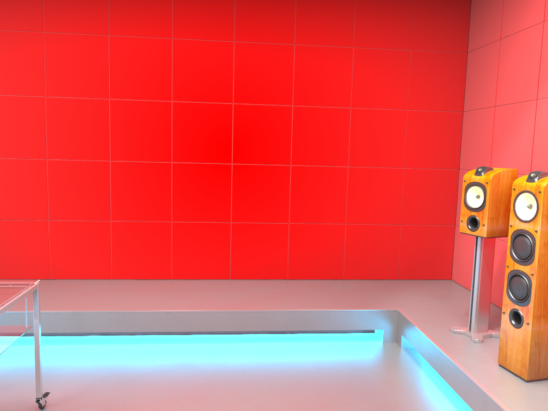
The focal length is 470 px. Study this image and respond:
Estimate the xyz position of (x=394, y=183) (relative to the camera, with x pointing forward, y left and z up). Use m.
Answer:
(4.15, -1.05, 0.19)

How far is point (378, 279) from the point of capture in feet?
13.9

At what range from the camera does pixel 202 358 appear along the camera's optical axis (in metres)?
3.12

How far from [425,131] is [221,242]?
6.60ft

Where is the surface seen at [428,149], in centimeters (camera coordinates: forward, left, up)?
(414, -135, 49)

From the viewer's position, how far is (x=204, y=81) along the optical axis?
153 inches

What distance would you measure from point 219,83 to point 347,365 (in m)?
2.39

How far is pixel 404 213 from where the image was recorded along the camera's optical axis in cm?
419

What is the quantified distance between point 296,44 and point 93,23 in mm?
1635

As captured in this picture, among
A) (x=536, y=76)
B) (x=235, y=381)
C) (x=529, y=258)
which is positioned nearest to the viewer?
(x=529, y=258)

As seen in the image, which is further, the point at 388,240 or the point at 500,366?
the point at 388,240

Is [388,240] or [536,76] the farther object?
[388,240]

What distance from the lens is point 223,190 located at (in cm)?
401

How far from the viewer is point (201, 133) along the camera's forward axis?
394cm

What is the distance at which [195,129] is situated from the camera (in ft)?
12.9

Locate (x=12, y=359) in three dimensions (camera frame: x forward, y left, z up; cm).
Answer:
(302, 166, -98)

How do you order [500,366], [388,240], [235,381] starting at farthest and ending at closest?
[388,240]
[235,381]
[500,366]

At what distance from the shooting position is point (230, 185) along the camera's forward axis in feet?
13.2

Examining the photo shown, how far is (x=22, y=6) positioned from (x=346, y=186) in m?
2.97

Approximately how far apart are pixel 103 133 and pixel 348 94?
2.06 metres

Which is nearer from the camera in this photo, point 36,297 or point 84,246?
point 36,297

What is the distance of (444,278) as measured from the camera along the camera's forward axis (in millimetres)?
4296

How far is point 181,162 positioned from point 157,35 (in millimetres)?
1037
